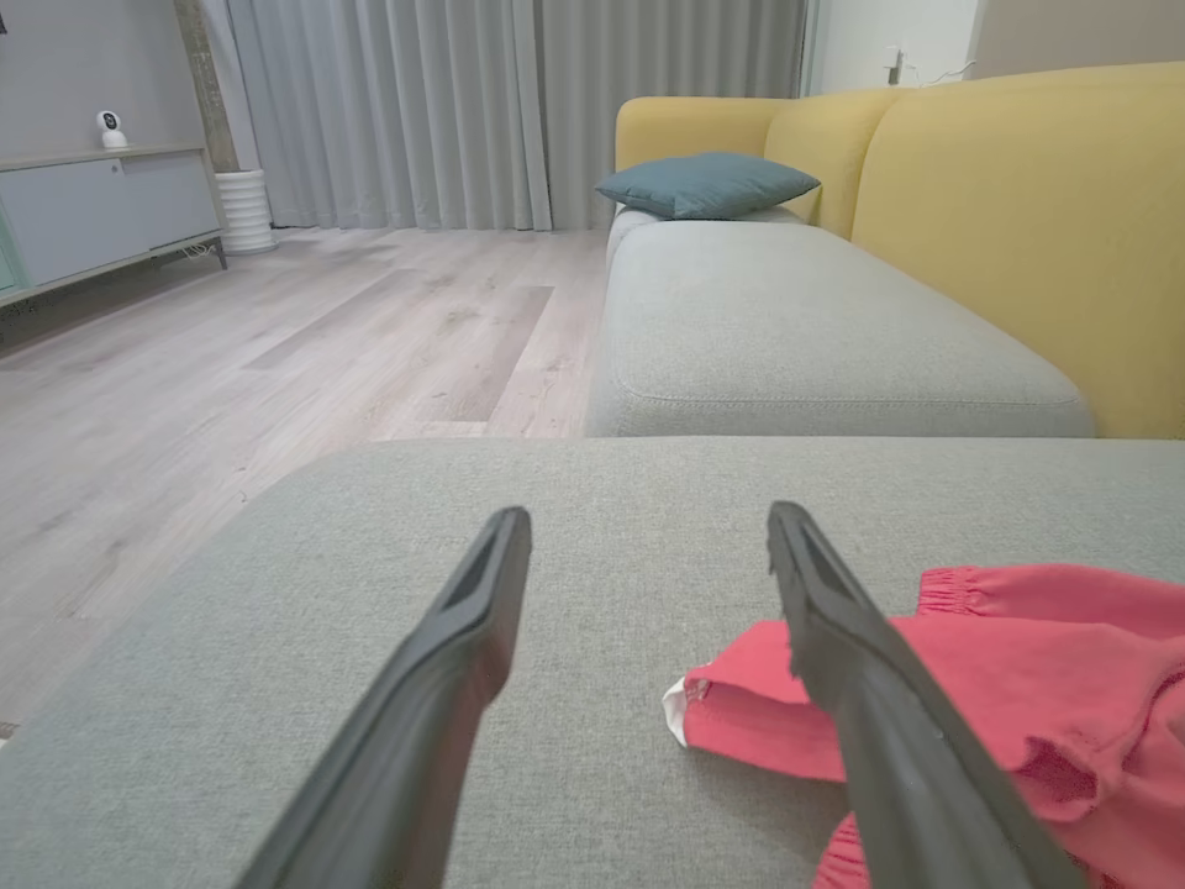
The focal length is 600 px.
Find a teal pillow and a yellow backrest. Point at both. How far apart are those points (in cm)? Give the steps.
Teal pillow: pixel (706, 183), depth ≈ 159.5 cm
Yellow backrest: pixel (1151, 248), depth ≈ 62.4 cm
Gap in the image plane ≈ 64.9 cm
Depth gap = 159.5 - 62.4 = 97.1 cm
Total distance = √(gap in the image plane² + depth gap²) = √(64.9² + 97.1²) = 116.8 cm
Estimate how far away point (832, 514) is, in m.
0.360
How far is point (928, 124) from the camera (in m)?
1.151
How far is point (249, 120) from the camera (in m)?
3.244
